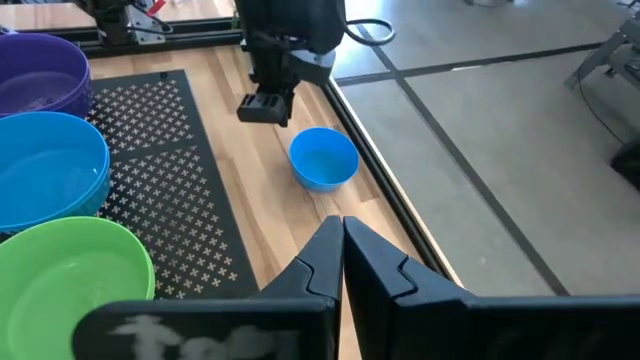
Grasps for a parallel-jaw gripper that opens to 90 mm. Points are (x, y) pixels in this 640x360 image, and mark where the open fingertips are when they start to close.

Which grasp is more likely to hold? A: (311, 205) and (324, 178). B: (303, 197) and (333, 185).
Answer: A

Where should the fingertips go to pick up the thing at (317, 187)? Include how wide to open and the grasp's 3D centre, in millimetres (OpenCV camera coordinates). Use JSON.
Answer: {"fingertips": [[314, 204], [316, 178]], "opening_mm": 50, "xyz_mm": [-6, 20, 545]}

